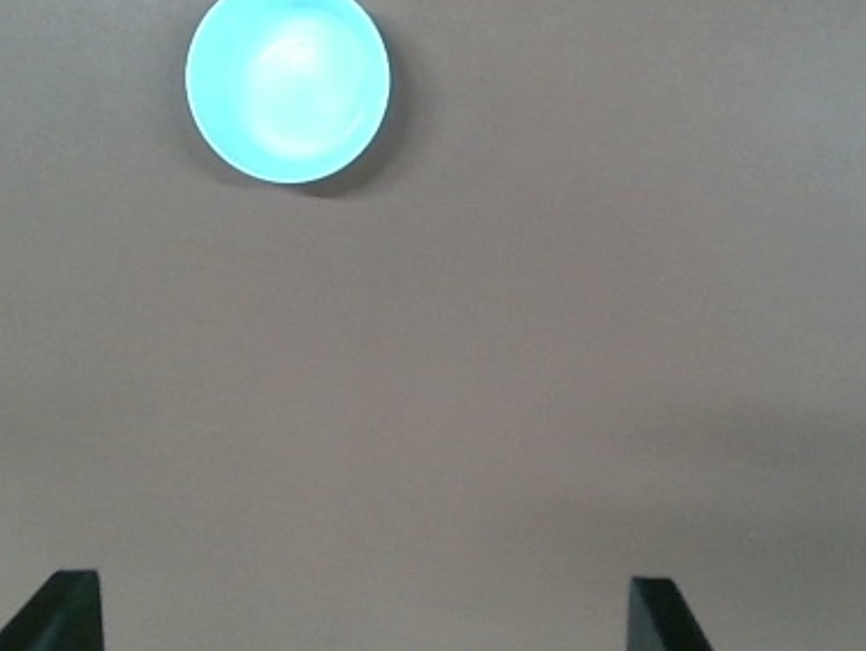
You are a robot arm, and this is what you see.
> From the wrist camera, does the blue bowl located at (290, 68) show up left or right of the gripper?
Left.
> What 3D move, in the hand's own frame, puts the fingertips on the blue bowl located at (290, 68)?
7.3 centimeters to the left, 13.8 centimeters up, 41.1 centimeters forward.
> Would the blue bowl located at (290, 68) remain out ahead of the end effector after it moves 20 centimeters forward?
Yes.
